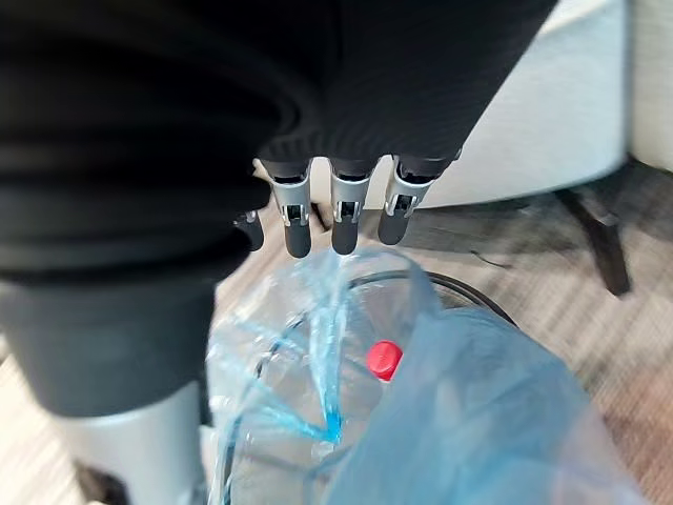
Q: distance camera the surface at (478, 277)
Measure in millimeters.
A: 433 mm
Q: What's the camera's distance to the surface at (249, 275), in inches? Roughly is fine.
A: 30 in
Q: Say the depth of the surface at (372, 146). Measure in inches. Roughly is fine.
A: 3 in
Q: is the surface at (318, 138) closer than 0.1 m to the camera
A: yes
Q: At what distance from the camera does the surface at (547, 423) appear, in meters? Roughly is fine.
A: 0.18 m
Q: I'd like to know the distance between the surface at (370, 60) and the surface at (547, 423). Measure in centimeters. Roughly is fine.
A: 22 cm
